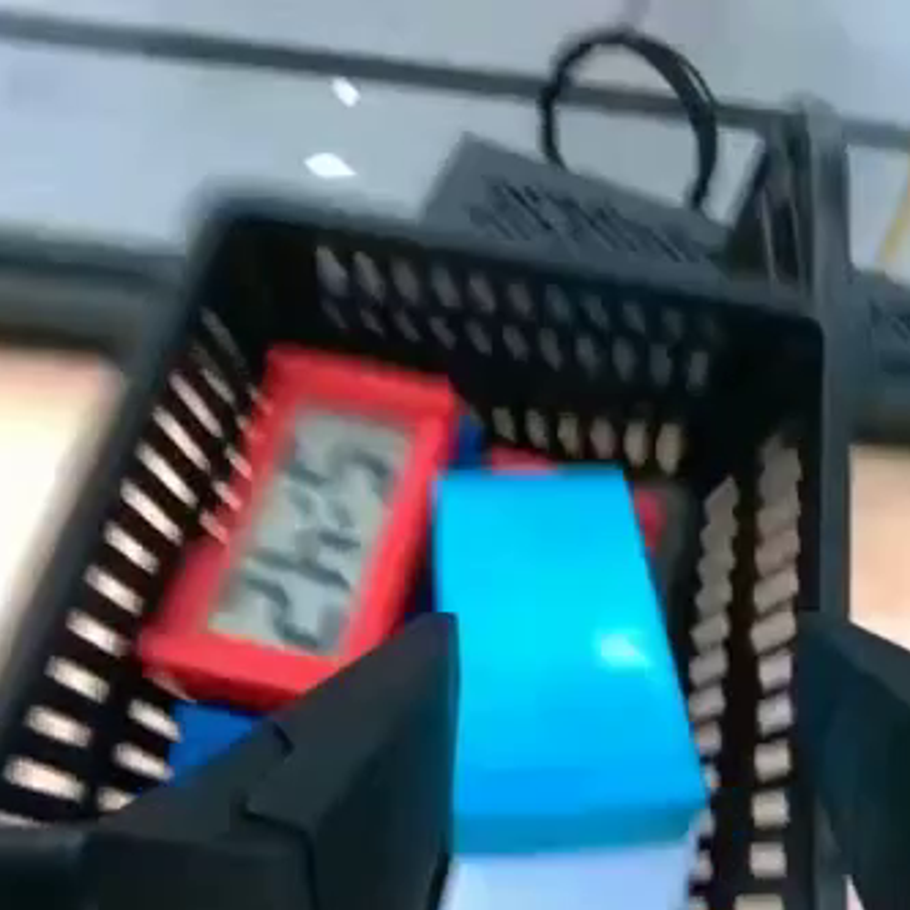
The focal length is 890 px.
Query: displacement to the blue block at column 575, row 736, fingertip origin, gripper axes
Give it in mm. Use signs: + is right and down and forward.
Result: -5, +28, +21
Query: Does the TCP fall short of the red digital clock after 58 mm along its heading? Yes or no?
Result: No.
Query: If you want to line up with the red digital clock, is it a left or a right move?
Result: left
